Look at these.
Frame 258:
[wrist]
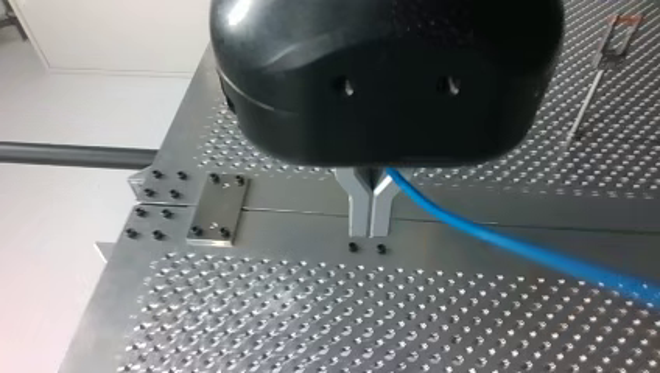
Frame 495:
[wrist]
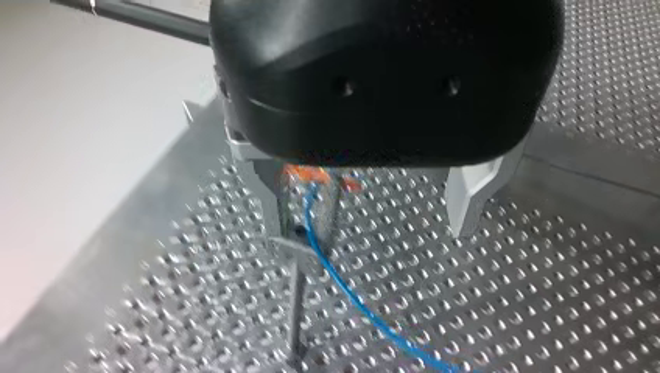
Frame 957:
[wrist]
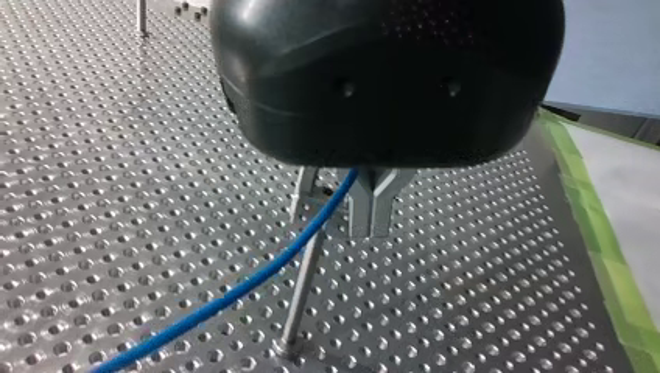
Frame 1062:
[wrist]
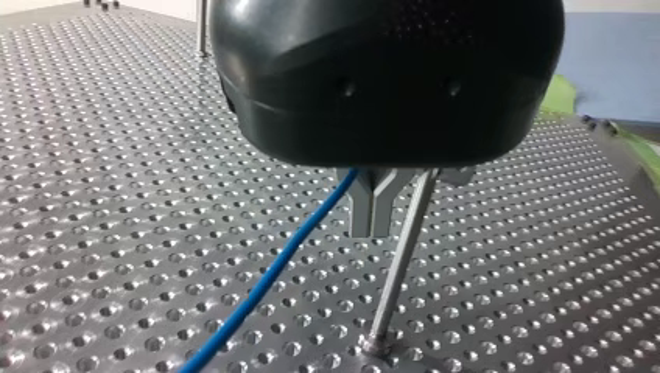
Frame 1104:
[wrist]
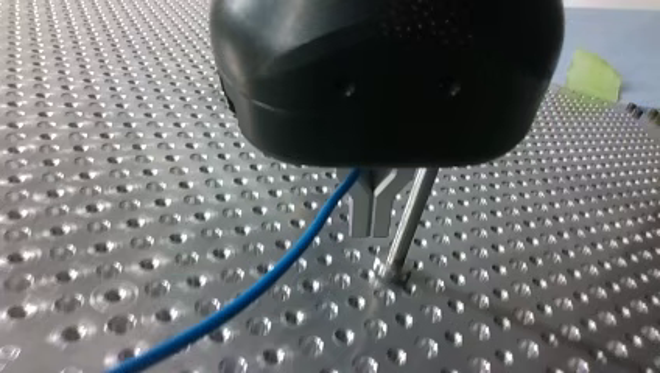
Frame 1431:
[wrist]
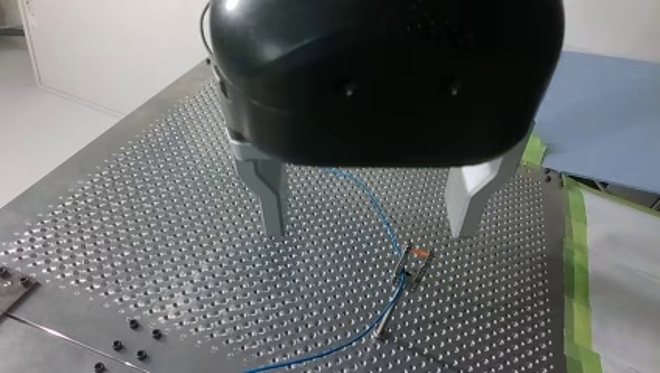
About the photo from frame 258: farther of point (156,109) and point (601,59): Point (156,109)
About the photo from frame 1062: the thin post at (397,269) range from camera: 21.7 cm
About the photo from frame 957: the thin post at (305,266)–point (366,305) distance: 10.7 cm
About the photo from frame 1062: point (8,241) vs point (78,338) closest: Point (78,338)
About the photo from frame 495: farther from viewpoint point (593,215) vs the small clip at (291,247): Point (593,215)
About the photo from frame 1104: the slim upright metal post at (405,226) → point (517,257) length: 8.5 cm
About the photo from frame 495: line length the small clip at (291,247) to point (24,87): 47.9 cm
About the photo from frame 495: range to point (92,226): 41.0 cm
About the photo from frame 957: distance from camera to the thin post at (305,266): 25.3 cm
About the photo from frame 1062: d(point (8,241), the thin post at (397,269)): 21.1 cm
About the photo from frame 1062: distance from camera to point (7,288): 23.0 cm
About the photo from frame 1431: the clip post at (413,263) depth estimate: 72.1 cm
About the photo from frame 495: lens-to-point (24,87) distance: 53.2 cm
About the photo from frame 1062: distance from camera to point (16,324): 21.4 cm
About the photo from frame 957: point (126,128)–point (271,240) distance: 18.9 cm
